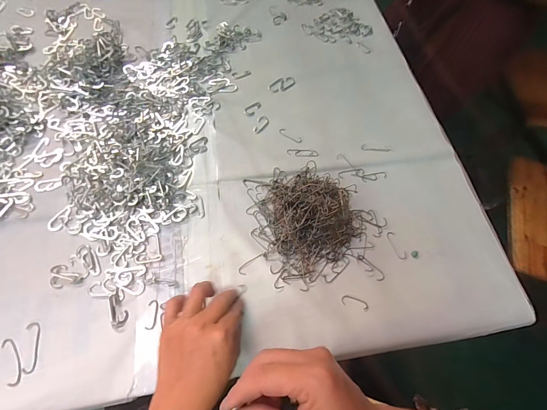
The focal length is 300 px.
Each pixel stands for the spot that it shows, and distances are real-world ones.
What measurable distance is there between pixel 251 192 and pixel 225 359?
233 millimetres

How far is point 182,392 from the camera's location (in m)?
0.27

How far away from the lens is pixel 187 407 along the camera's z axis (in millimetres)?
268

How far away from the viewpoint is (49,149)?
0.47 metres

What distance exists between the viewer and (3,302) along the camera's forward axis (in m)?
0.37

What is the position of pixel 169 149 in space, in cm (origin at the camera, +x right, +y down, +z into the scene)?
(-16.1, -8.5, 46.7)

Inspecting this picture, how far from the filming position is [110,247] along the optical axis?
0.40 meters

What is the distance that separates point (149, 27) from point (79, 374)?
605 millimetres

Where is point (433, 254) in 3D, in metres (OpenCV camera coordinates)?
(0.227, 0.070, 0.427)

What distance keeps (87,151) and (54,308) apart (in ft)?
0.76

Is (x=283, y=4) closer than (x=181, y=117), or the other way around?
(x=181, y=117)

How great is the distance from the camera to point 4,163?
0.45 metres

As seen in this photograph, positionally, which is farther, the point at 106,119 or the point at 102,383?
the point at 106,119

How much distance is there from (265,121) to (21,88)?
0.42 metres

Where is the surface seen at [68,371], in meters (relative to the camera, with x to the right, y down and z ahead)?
(-0.231, 0.188, 0.338)

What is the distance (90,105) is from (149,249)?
281mm

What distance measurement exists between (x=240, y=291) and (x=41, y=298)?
24.4cm

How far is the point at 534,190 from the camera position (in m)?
0.69

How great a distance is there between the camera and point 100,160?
0.44 meters

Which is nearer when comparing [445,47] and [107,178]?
[107,178]

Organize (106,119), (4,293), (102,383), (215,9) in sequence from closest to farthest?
(102,383) < (4,293) < (106,119) < (215,9)

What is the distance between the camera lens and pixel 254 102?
52.8 centimetres

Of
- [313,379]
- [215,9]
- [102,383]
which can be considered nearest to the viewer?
[313,379]
